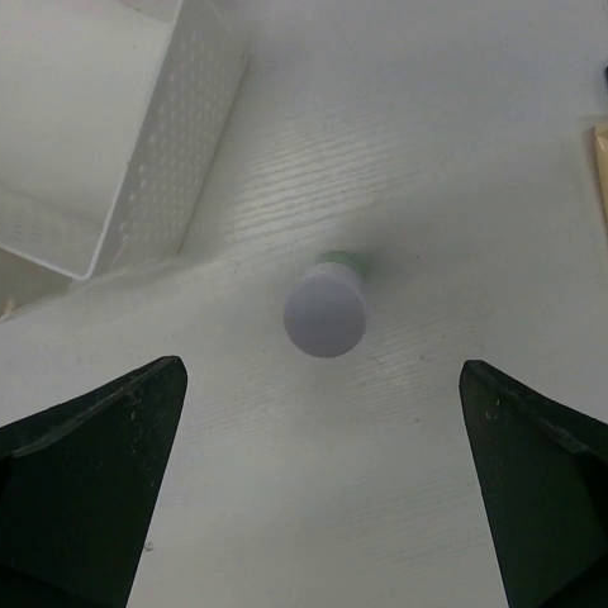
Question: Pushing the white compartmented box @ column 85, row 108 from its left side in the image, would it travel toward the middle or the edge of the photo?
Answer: the middle

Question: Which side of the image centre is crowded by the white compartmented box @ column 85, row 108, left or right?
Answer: left

